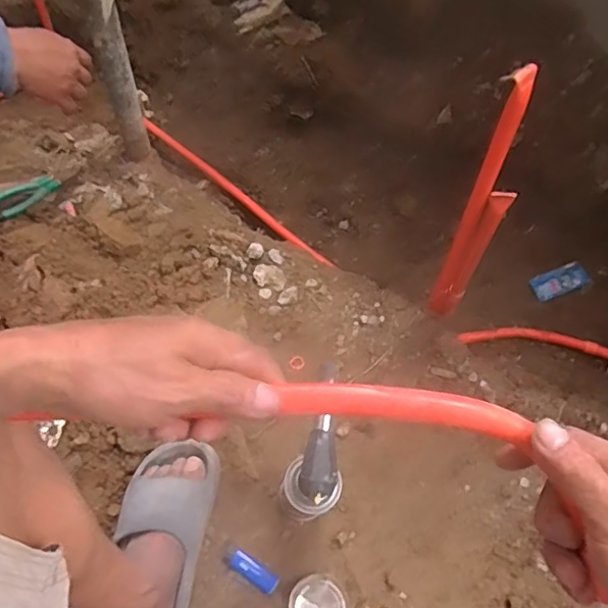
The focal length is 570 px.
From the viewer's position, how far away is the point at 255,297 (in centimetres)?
94.4

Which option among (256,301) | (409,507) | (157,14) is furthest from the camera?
(157,14)

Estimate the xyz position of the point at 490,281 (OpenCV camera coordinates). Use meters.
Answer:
(0.408, -0.050, 1.249)

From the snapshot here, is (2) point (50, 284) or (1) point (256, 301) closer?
(2) point (50, 284)

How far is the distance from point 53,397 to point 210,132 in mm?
1286

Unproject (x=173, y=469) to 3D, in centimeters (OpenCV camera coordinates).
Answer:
(-17.7, 22.5, 77.3)

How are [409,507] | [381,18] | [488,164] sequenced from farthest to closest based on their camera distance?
[381,18] → [409,507] → [488,164]

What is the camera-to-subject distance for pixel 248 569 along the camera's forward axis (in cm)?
75.1

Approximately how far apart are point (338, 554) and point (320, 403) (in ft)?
1.668

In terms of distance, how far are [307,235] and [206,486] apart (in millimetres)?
700

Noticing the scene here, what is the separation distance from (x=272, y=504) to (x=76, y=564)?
13.37 inches

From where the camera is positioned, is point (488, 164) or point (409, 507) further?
point (409, 507)

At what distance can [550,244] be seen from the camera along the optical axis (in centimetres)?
123.2

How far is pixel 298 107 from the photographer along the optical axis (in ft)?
4.584

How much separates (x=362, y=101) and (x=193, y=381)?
119.5 cm

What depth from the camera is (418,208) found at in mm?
1292

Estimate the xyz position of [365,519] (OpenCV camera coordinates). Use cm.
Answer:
(8.6, 30.0, 79.2)

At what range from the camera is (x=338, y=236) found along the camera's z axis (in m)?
1.320

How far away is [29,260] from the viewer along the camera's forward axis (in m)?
0.814

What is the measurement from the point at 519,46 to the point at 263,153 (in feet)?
2.096

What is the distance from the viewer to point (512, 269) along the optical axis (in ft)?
4.091

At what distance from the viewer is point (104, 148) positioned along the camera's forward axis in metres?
1.125

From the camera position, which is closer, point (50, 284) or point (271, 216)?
point (50, 284)
